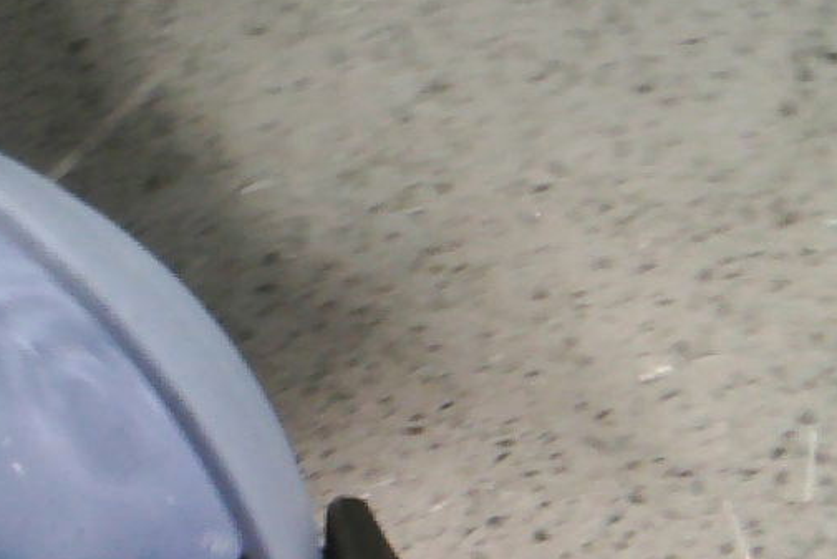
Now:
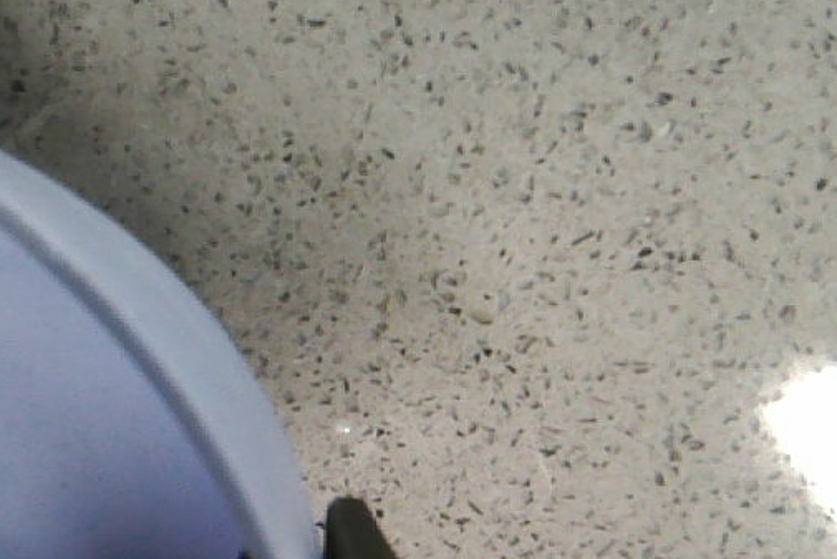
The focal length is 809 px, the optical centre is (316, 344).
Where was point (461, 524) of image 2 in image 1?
[542, 196]
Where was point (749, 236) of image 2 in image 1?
out of view
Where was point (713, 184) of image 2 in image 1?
out of view
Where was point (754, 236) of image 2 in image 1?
out of view
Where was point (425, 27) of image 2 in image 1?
out of view
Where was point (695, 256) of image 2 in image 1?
out of view
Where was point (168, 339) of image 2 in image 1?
moved
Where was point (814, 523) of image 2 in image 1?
out of view
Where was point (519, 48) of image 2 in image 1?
out of view
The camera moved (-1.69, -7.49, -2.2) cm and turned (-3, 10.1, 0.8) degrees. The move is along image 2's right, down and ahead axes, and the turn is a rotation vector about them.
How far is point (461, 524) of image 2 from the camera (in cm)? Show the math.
In image 1: (542, 196)
Lens distortion: small
Without the rotation = (542, 196) rotated by (3, -10.1, -0.8) degrees = (393, 155)
Shift in y = 155 - 524 = -369 px
Pixels from centre = 155 - 344 = -189 px
Depth = (focal length × move down - pixels from centre × move ahead) / shift = (809 × (-7.49) - (-189) × (-2.2)) / (-369) = (-6059.41 - 415.8) / (-369) = -6475.21 / (-369) = 17.5 cm
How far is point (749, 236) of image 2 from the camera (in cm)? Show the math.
In image 1: out of view, so can't triangulate
Depth by eye ≈ 15.9 cm
